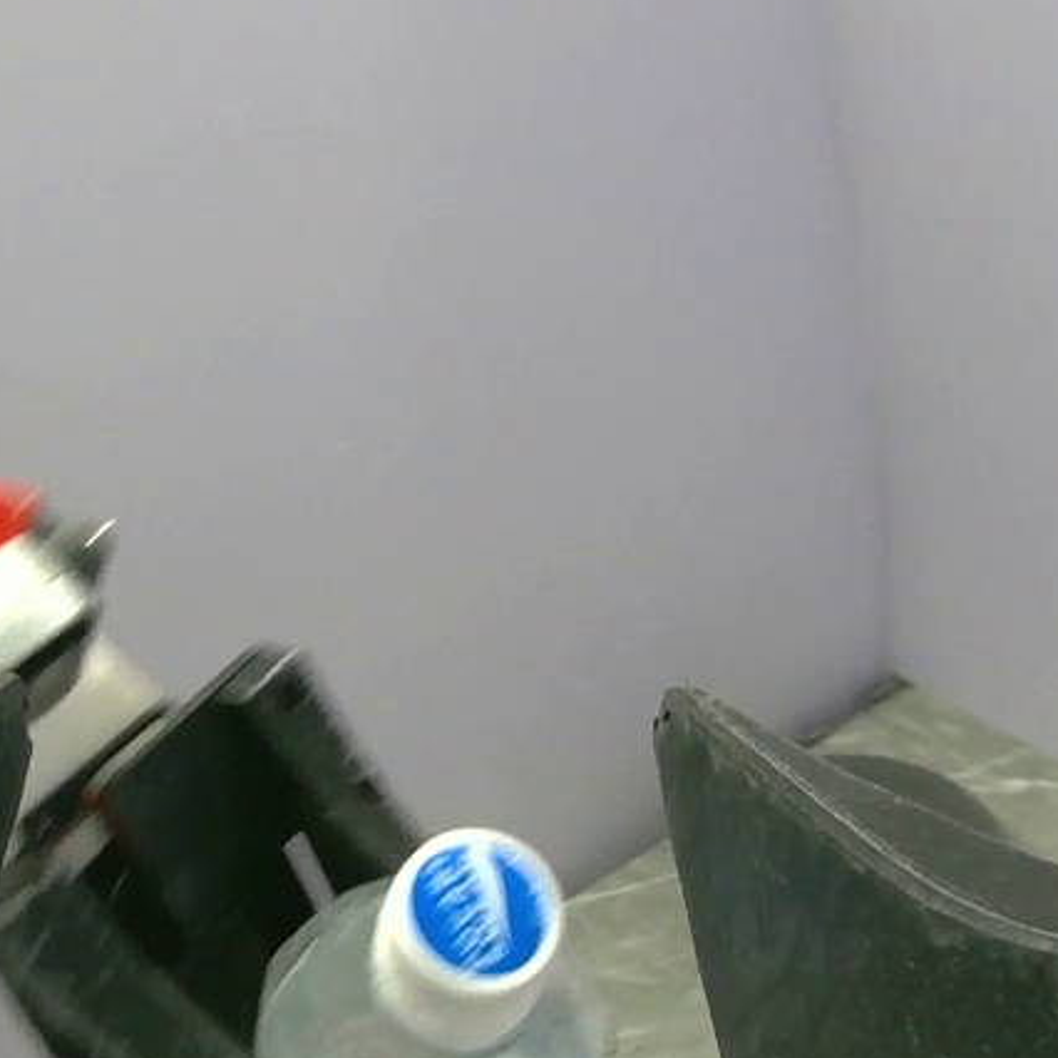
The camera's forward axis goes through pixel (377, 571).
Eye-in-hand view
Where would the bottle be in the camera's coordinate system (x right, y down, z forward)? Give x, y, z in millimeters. (10, 81, 191)
